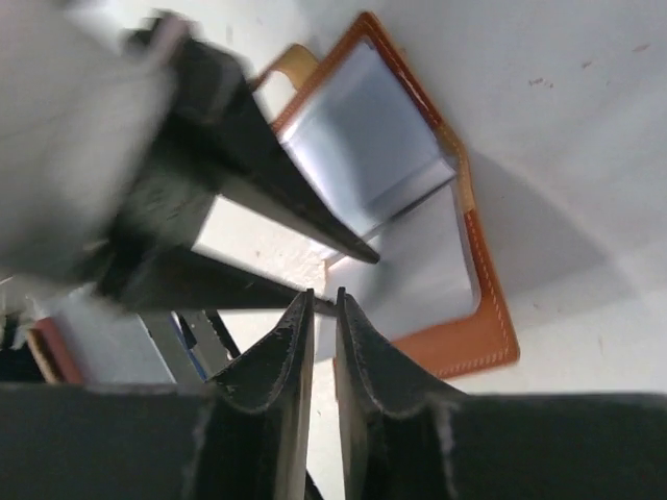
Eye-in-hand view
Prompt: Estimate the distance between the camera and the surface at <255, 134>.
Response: roughly 5.5 inches

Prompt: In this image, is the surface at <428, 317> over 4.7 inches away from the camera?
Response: yes

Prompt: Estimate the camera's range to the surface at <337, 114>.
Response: roughly 8.2 inches

